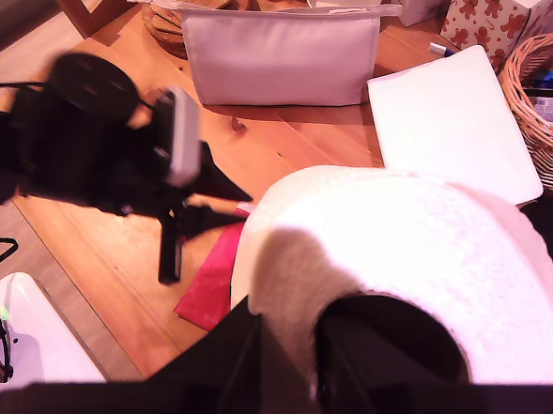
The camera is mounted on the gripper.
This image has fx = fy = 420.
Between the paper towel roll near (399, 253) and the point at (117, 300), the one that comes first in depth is the paper towel roll near (399, 253).
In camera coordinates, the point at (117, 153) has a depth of 30.5cm.
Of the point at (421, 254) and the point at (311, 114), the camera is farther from the point at (311, 114).
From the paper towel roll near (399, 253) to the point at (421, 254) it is 0.5cm.
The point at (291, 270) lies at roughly 9.7cm from the camera.
